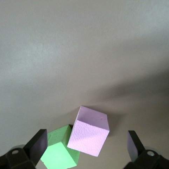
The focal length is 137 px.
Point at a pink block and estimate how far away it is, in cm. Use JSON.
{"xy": [88, 132], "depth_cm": 23.5}
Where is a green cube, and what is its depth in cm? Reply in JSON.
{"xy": [60, 150], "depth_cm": 25.2}
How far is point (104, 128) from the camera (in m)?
0.24
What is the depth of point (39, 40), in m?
0.26
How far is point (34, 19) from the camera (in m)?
0.25
